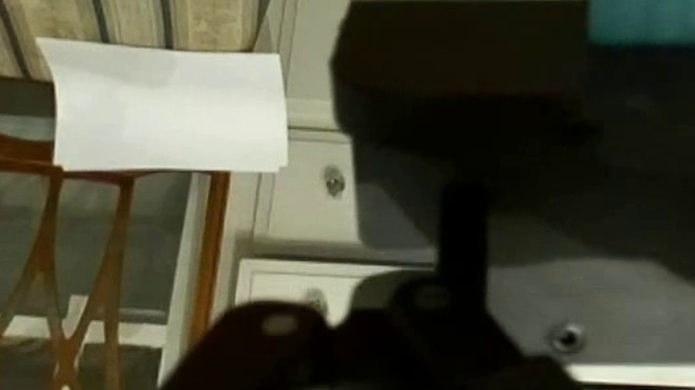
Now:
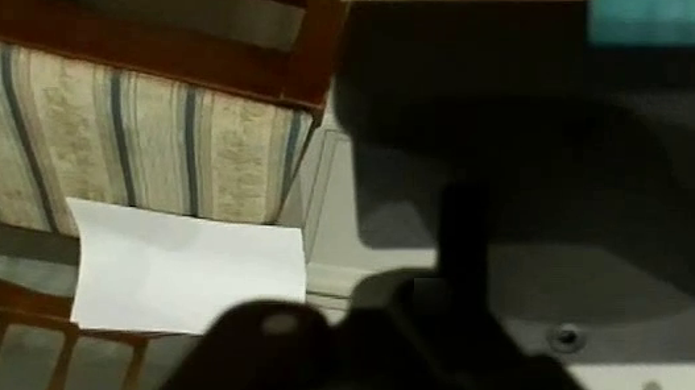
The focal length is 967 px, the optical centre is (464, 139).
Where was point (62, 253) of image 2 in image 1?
[37, 98]
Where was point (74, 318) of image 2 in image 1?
[57, 161]
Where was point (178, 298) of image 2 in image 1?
[160, 135]
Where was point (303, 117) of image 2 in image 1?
out of view
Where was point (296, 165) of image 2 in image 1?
out of view
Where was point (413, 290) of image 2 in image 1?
on the gripper
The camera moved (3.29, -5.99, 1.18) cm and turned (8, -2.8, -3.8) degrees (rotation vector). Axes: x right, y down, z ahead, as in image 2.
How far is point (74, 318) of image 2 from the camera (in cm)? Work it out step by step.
In image 1: (57, 161)
Lens distortion: small
Without the rotation = (57, 161) rotated by (-8, 2.8, 3.8) degrees = (102, 270)
Shift in y = 270 − 318 = -48 px
Pixels from centre = 270 − 139 = 131 px
Depth = (focal length × move down − pixels from centre × move ahead) ÷ shift = (967 × (-5.99) − 131 × 1.18) ÷ (-48) = (-5792.33 − 154.58) ÷ (-48) = -5946.91 ÷ (-48) = 123.9 cm
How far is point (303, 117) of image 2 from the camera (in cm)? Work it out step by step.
In image 1: out of view, so can't triangulate
Depth ≈ 95.9 cm
